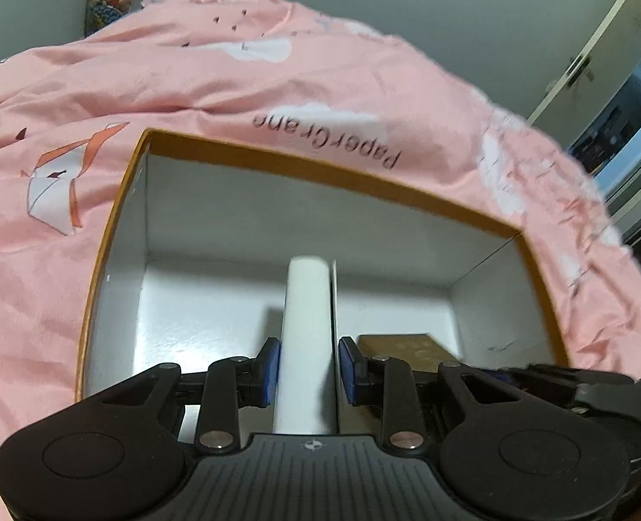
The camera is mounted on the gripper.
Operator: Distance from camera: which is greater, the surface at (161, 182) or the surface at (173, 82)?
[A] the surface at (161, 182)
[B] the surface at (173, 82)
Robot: B
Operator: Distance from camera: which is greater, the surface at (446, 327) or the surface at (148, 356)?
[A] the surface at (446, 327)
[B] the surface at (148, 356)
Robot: A
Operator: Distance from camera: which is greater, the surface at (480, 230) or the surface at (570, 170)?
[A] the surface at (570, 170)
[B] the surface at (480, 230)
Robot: A
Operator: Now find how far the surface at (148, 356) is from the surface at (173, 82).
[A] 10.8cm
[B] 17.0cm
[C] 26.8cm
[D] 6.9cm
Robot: C
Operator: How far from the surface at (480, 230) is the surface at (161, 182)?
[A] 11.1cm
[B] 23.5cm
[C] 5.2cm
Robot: B
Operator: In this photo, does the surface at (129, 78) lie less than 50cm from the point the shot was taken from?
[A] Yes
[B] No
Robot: A
